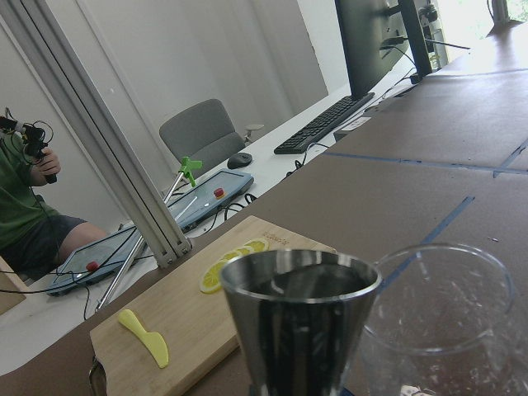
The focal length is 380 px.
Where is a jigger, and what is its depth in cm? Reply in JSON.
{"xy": [299, 303], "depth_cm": 15.8}
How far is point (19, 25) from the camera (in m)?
0.532
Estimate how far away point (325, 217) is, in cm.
63.1
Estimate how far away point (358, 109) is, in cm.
138.5
